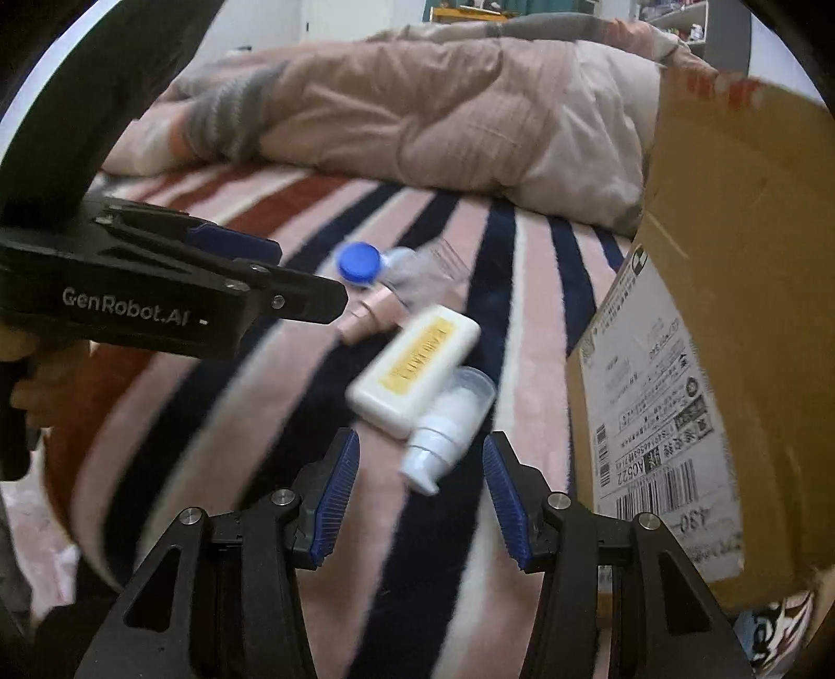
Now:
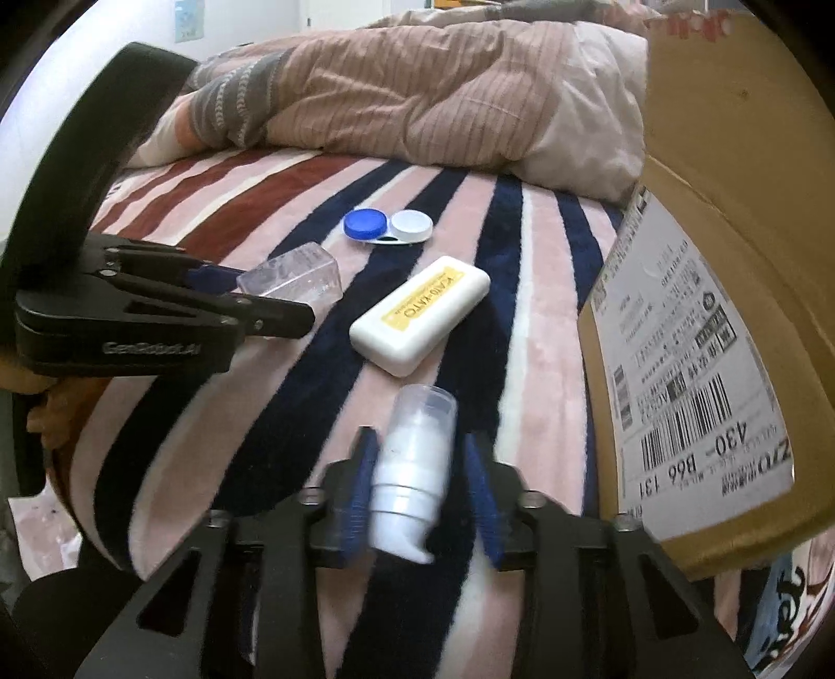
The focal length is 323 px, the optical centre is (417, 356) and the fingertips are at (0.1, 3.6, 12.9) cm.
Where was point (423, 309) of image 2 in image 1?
[418, 368]
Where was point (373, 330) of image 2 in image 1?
[370, 392]
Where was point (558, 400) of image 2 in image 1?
[542, 451]
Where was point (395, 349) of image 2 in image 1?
[393, 412]
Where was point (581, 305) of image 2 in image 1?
[569, 350]
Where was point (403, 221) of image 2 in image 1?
[396, 262]
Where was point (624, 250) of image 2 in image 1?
[615, 308]
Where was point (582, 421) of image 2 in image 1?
[564, 472]
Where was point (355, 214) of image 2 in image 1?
[349, 252]
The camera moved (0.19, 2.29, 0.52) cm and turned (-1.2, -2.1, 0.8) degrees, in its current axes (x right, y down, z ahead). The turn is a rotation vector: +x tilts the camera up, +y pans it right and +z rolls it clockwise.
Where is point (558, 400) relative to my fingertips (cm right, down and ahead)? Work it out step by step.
Same point in image 1: (542, 451)
Lens distortion: too large to triangulate
Depth by eye ≈ 14.2 cm
Right of the camera ≈ 6.7 cm
Down from the camera ≈ 2.1 cm
From the fingertips = (right, down, depth) - fingertips = (6.7, 2.1, 14.2) - (0.1, 3.6, 12.9) = (6.6, -1.5, 1.3) cm
Would the fingertips close on that exact spot? no
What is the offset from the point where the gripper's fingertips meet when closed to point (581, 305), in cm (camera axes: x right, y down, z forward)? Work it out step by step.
Same point in image 1: (569, 350)
Lens distortion: too large to triangulate
Depth by eye ≈ 18.7 cm
Right of the camera ≈ 10.5 cm
Down from the camera ≈ -3.3 cm
From the fingertips = (right, down, depth) - fingertips = (10.5, -3.3, 18.7) - (0.1, 3.6, 12.9) = (10.4, -6.9, 5.8) cm
Would the fingertips close on that exact spot? no
